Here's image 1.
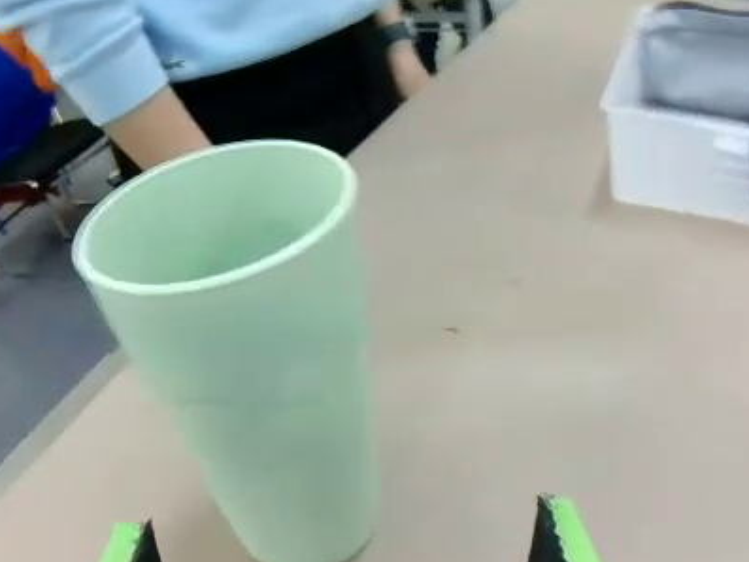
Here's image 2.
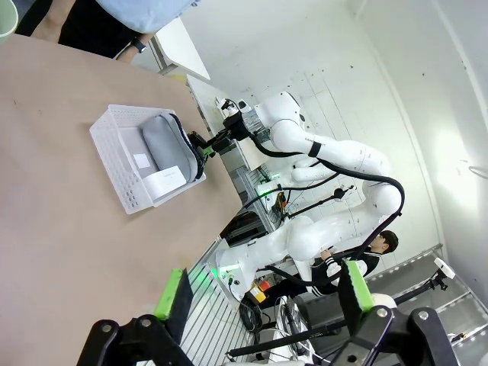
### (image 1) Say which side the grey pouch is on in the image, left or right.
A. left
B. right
B

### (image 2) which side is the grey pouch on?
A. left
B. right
A

